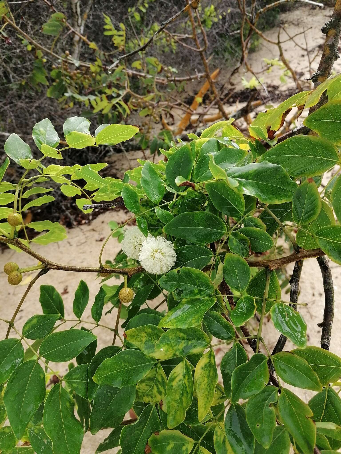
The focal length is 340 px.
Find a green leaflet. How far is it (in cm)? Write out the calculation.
Pixel: (24, 395)
Endpoints: (15, 436), (32, 359)
Size in the image = √((32 - 15)² + (436 - 359)²) = 79 px
Real size ≈ 4.7 cm
Distance from the camera = focal length · real size / size in the image = 340 · 4.7 / 79 = 20.2 cm
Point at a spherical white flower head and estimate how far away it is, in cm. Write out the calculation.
Pixel: (157, 255)
Endpoints: (156, 238), (158, 273)
Size in the image = √((158 - 156)² + (273 - 238)²) = 35 px
Real size ≈ 2.3 cm
Distance from the camera = focal length · real size / size in the image = 340 · 2.3 / 35 = 22.3 cm
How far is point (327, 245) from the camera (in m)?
0.183
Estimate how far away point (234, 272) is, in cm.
20.3
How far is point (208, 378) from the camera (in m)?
0.188
